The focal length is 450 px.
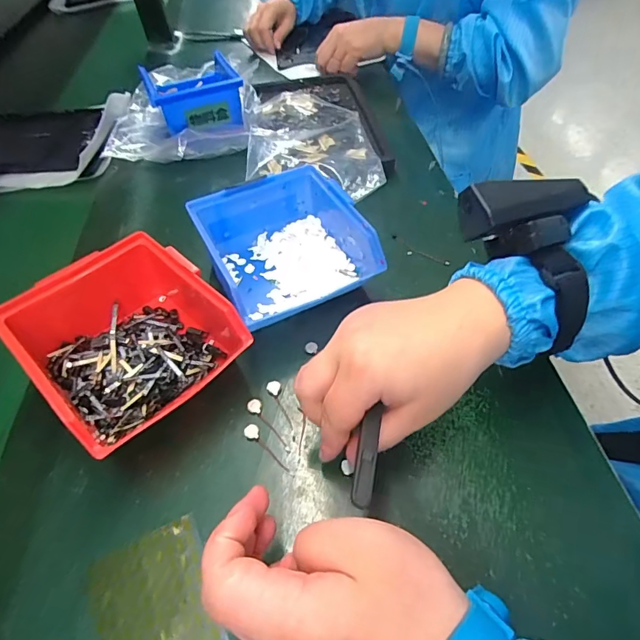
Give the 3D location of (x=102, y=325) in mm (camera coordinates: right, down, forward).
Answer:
(-176, 4, 360)

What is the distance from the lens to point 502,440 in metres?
0.294

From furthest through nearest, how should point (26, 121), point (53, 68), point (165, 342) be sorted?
point (53, 68), point (26, 121), point (165, 342)

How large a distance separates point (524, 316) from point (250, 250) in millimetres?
264

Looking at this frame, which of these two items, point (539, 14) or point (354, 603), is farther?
point (539, 14)

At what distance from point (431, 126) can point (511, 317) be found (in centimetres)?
60.5

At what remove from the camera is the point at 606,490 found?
269mm

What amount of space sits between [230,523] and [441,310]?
0.510 feet

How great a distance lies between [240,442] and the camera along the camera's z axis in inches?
11.87

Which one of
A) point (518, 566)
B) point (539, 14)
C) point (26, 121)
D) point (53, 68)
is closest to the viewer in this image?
point (518, 566)

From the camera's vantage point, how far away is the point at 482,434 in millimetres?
295

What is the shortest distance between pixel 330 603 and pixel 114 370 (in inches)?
9.21

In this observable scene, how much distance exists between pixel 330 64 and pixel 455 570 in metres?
0.652

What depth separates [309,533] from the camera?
0.645 feet

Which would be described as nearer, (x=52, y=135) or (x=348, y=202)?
(x=348, y=202)

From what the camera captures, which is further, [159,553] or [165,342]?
[165,342]

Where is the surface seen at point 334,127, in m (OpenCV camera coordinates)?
(0.017, -0.234, 0.542)

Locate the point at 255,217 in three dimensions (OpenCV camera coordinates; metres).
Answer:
(-0.060, -0.095, 0.415)

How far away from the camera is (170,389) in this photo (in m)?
0.315

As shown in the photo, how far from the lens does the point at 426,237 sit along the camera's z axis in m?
0.429

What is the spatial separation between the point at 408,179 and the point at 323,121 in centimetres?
14.3

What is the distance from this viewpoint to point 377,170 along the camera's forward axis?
470 millimetres

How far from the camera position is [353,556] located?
0.179 meters
